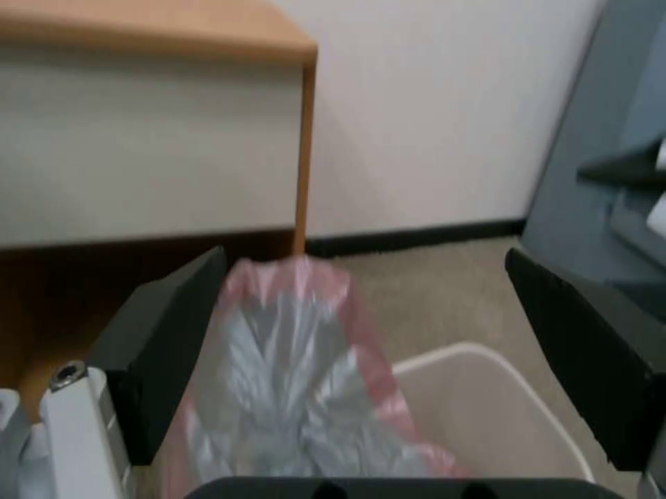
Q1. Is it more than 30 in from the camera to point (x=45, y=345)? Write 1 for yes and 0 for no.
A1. 0

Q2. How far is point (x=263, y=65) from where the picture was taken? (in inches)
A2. About 13 in.

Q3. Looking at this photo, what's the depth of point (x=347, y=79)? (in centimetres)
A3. About 71 cm from the camera.

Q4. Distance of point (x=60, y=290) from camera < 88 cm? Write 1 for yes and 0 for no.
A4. 1

